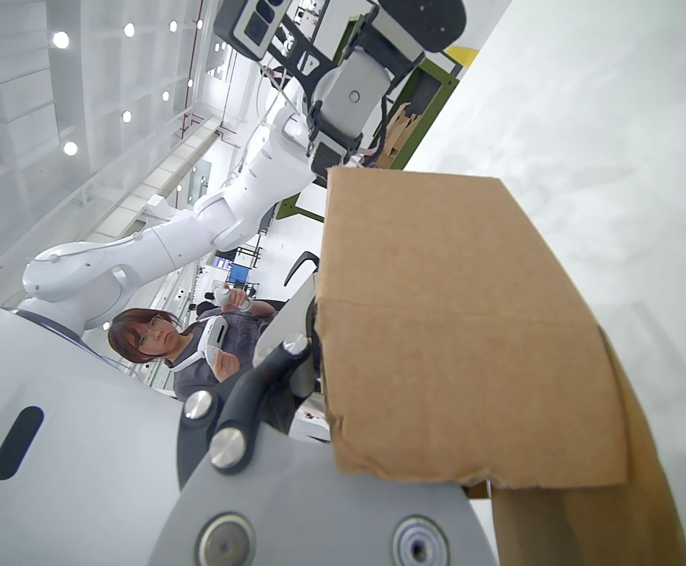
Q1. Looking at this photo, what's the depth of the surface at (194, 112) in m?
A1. 6.13 m

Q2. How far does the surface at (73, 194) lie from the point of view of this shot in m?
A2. 3.82 m

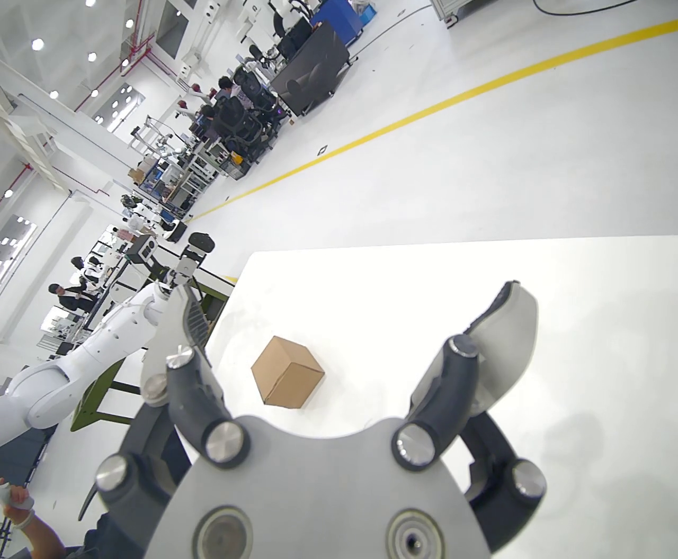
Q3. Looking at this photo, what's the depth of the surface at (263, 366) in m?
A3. 0.44 m

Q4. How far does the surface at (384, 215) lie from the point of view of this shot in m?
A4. 1.53 m

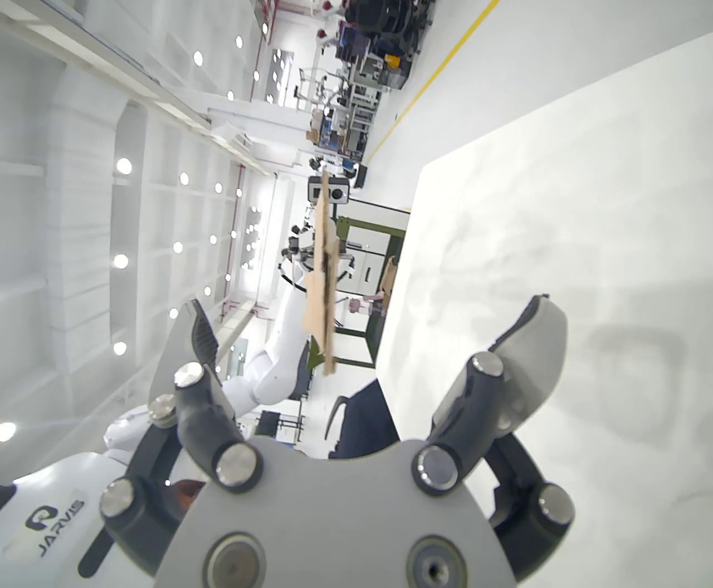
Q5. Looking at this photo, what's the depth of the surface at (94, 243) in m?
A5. 3.89 m

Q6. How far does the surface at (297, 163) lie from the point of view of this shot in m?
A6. 6.49 m

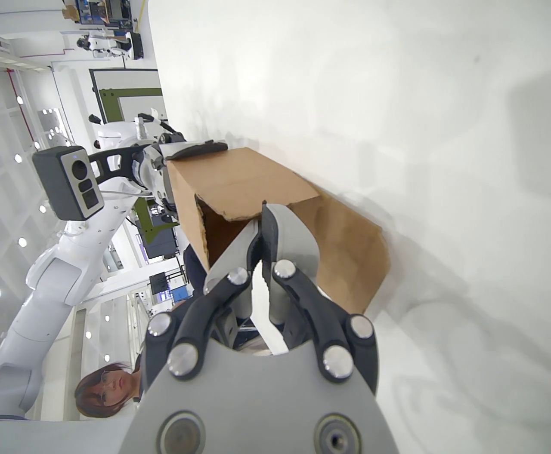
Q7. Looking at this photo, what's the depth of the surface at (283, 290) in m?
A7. 0.08 m

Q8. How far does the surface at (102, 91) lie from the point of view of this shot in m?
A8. 0.66 m

